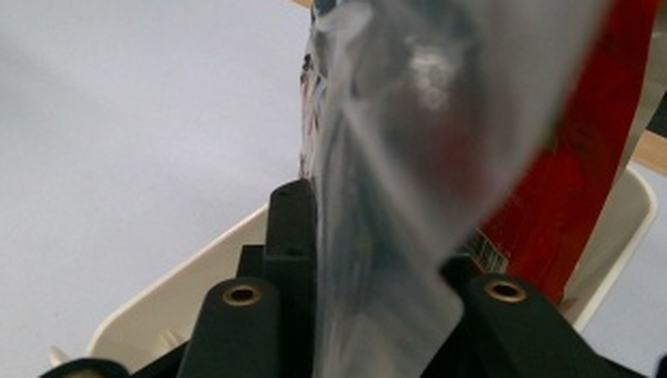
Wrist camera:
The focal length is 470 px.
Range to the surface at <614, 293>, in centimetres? It's about 29.1 cm away.
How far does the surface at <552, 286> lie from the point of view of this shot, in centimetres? Depth: 17.3 cm.
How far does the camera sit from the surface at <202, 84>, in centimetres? I'd estimate 38.6 cm.
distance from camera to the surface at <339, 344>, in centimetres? Close to 7.3 cm.
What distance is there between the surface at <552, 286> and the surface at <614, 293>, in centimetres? Straight line: 15.1 cm.
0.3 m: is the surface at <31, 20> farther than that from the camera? yes
